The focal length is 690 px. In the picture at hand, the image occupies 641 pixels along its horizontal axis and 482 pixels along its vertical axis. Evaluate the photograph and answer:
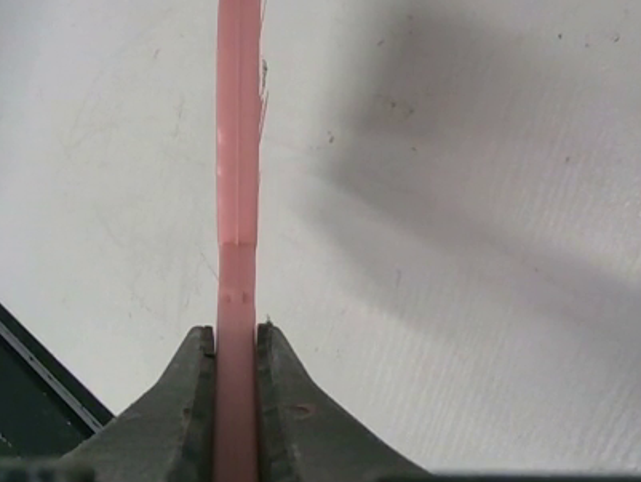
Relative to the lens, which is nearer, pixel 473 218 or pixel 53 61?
pixel 473 218

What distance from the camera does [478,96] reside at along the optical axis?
27.8 cm

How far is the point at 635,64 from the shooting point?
24.3 centimetres

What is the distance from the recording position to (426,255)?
293 mm

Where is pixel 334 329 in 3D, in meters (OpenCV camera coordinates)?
(0.005, 0.040, 0.323)

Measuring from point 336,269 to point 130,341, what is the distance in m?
0.17

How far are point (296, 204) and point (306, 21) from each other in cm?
8.8

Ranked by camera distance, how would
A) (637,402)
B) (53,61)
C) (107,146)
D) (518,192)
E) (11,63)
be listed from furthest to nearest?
(11,63)
(53,61)
(107,146)
(518,192)
(637,402)

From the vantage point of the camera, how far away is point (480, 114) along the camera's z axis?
0.28 metres

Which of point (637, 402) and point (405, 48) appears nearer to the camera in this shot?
point (637, 402)

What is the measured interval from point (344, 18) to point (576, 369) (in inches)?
7.07

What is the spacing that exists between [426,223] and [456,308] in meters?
0.04

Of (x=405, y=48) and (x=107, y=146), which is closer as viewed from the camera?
(x=405, y=48)

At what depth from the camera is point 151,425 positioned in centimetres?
8.5

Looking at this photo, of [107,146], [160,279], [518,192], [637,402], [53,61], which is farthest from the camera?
[53,61]

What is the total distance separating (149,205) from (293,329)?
13.3 cm

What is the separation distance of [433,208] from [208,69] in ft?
0.53

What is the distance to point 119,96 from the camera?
1.419ft

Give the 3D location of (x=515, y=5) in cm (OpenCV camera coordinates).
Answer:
(7.2, -8.9, 26.9)

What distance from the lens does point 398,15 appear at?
11.84 inches

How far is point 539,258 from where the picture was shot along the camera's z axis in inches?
10.39

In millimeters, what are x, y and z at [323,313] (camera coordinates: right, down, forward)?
(0, 33, 328)

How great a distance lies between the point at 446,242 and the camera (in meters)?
0.29
